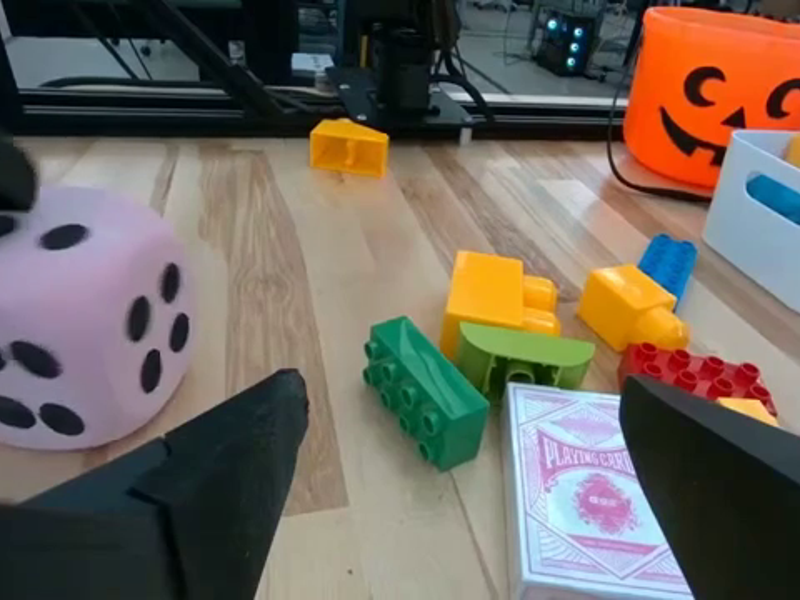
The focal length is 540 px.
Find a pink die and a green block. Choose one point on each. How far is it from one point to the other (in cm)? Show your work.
Pink die: pixel (37, 317), depth ~ 17.2 cm
Green block: pixel (425, 392), depth ~ 21.7 cm
Gap across the image ~ 12.9 cm
Depth gap = 21.7 - 17.2 = 4.5 cm
Distance = sqrt(gap across the image**2 + depth gap**2) = sqrt(12.9**2 + 4.5**2) = 13.7 cm
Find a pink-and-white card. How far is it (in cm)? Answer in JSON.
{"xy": [589, 549], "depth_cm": 18.2}
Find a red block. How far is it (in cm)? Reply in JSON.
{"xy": [710, 377], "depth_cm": 25.9}
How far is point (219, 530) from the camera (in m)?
0.07
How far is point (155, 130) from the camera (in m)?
0.48
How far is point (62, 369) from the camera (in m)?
0.18
